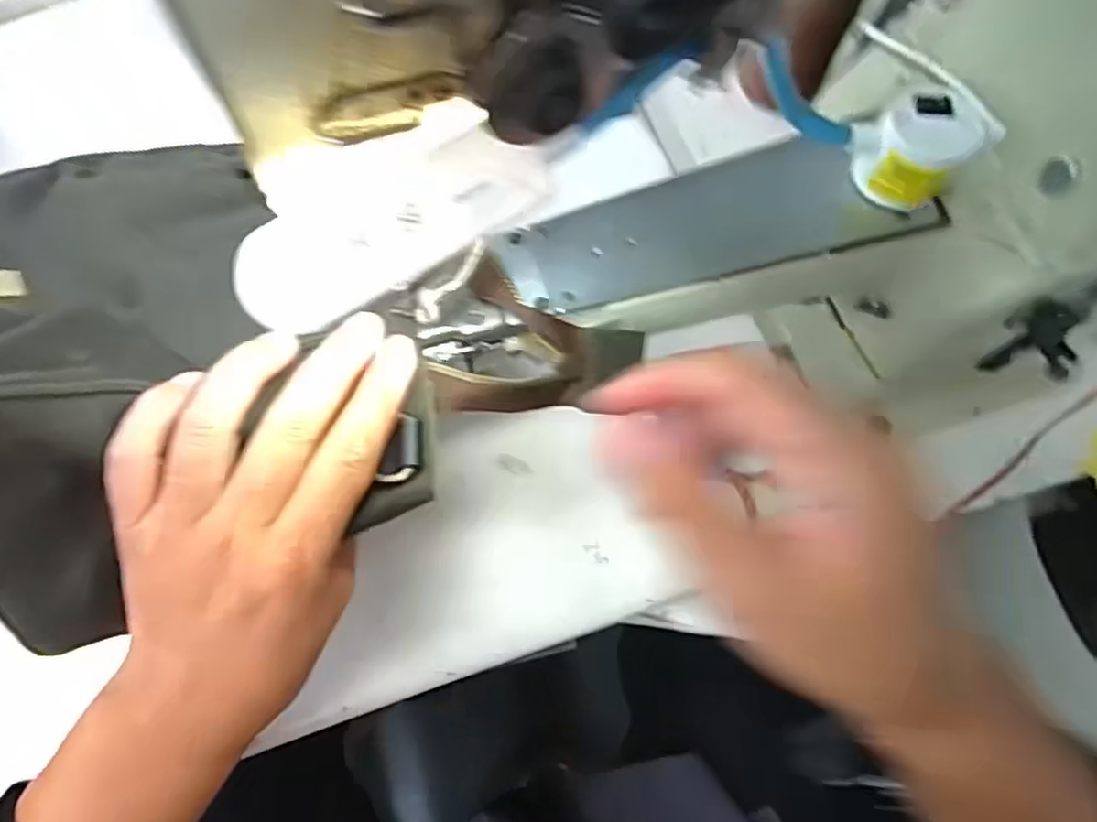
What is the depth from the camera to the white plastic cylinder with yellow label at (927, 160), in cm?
27.2
